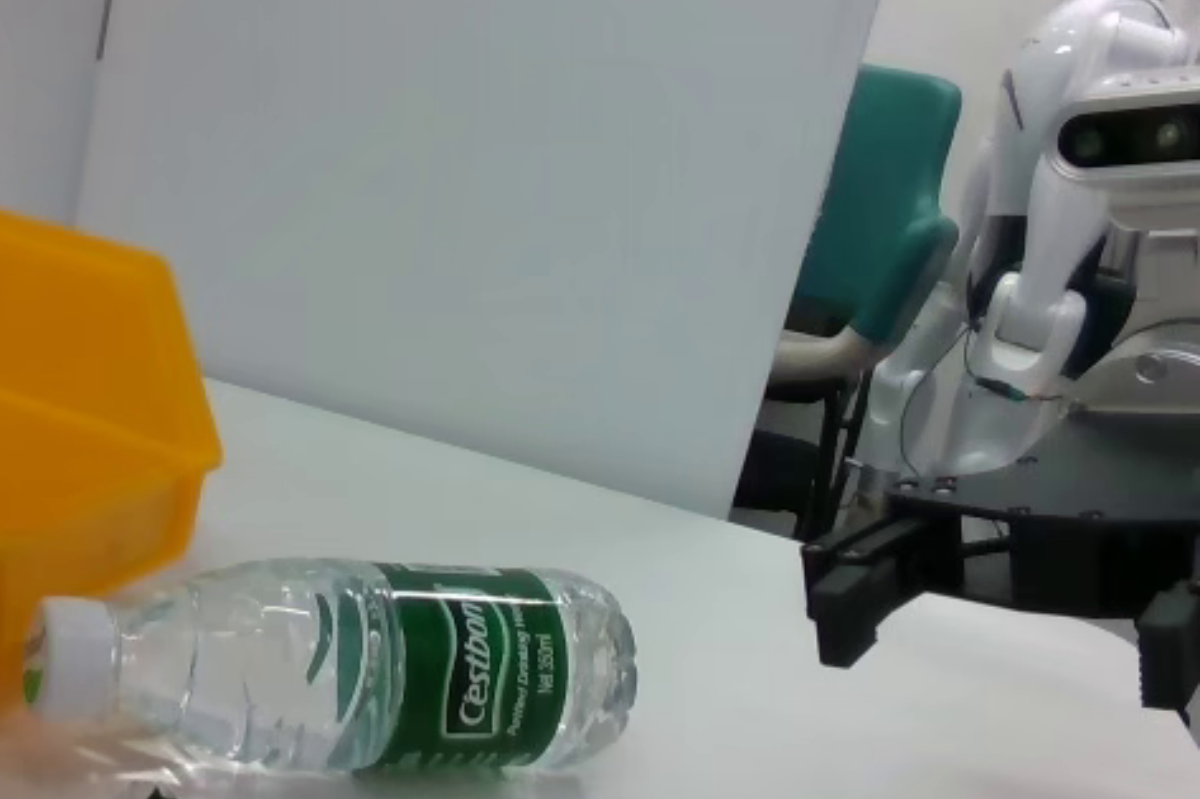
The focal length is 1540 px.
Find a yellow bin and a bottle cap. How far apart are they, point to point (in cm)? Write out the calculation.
Yellow bin: at (24, 346), depth ≈ 52.2 cm
Bottle cap: at (69, 670), depth ≈ 39.1 cm
Gap across the image ≈ 9.6 cm
Depth gap = 52.2 - 39.1 = 13.1 cm
Straight-line distance = √(gap across the image² + depth gap²) = √(9.6² + 13.1²) = 16.2 cm
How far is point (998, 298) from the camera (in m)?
1.76
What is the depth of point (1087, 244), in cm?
171.9
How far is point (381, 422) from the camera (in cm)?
84.8
